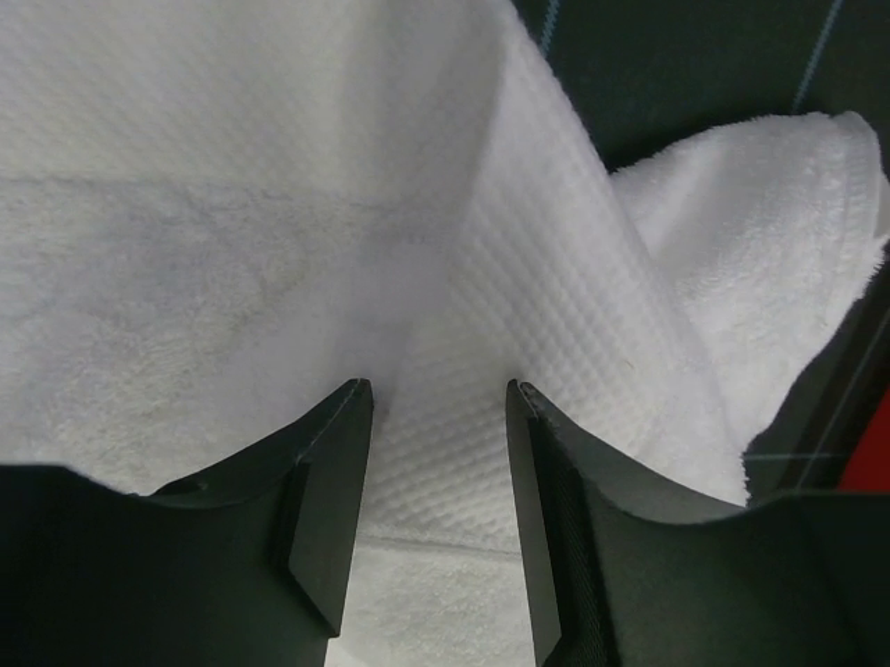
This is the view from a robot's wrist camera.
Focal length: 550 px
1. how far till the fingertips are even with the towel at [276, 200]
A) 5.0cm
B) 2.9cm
A)
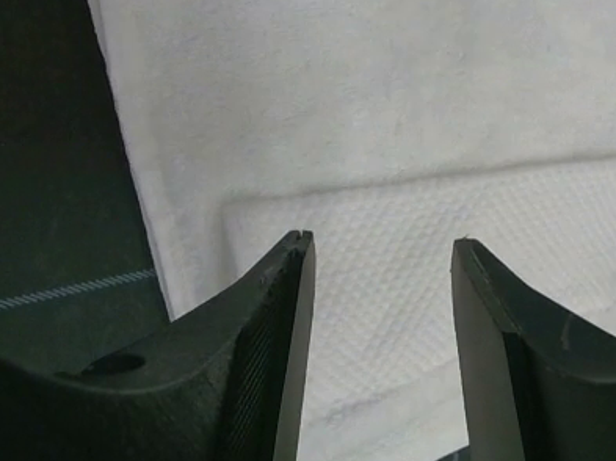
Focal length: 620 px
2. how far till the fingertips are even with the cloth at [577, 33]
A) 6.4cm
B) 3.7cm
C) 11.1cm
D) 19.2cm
C)
